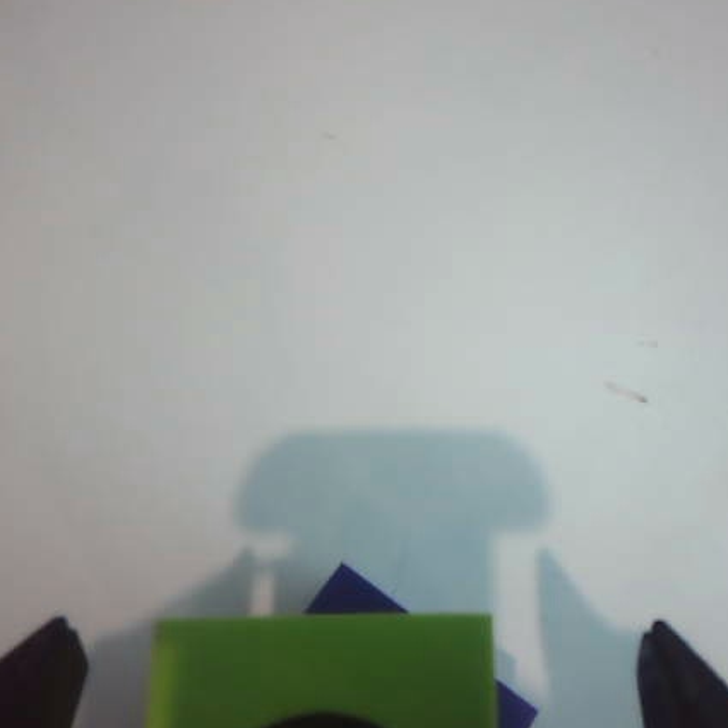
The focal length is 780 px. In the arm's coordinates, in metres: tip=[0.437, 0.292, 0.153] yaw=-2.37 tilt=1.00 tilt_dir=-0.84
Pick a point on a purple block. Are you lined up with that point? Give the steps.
Purple block: pixel (346, 591)
Spot straight below the gripper: (374, 685)
Offset right in the image ≈ -0.006 m
Offset up in the image ≈ 0.015 m
Image right, in the arm's axes = (cos(yaw), sin(yaw)) = (cos(-2.37), sin(-2.37)) = (-0.717, -0.697)
Image up, in the arm's axes = (-sin(yaw), cos(yaw)) = (0.697, -0.717)
Move = offset right × image right + offset up × image up = -0.006 × (-0.717, -0.697) + 0.015 × (0.697, -0.717) = (0.015, -0.007) m
Target = tip + move = (0.437, 0.292) + (0.015, -0.007) = (0.452, 0.285) m
Length of the move = √(0.015² + (-0.007)²) = 0.017 m
Lined up (within 0.02 m)? 0.017 < 0.02, so yes
